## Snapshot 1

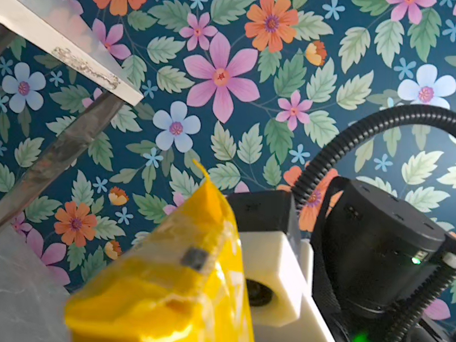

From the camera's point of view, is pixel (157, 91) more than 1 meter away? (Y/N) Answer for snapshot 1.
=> N
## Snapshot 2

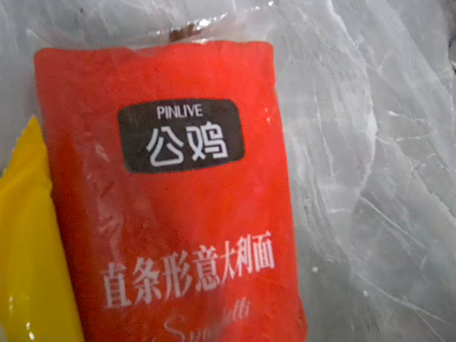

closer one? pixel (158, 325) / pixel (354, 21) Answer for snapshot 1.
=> Between pixel (354, 21) and pixel (158, 325), the nearer to the camera turns out to be pixel (158, 325).
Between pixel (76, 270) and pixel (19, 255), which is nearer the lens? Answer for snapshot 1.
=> Looking at pixel (19, 255) and pixel (76, 270), the camera sits closer to pixel (19, 255).
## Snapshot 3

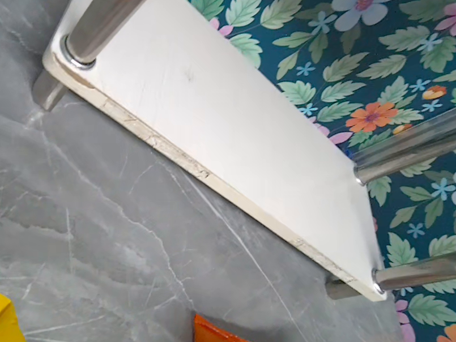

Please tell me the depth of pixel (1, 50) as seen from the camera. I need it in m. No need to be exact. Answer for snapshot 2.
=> From the lens, pixel (1, 50) is about 0.11 meters away.
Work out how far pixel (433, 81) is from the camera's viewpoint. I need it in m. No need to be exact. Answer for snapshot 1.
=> In camera coordinates, pixel (433, 81) has a depth of 0.73 meters.
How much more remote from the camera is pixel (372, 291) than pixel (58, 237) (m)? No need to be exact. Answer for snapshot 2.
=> The range offset of pixel (372, 291) beyond pixel (58, 237) is 0.13 meters.
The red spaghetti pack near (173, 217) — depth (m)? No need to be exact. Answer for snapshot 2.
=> The distance between the camera and the red spaghetti pack near (173, 217) comes out to 0.11 meters.
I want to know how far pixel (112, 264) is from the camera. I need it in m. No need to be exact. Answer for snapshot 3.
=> As far as I can tell, pixel (112, 264) is 0.31 meters from the camera.
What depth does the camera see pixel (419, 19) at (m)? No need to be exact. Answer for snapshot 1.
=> Pixel (419, 19) appears at a camera distance of 0.71 meters.
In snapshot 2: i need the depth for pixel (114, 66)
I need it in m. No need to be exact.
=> Measured from the camera, pixel (114, 66) is 0.11 meters away.
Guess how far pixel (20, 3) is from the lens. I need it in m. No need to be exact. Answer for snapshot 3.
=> Looking through the camera, pixel (20, 3) is about 0.34 meters away.
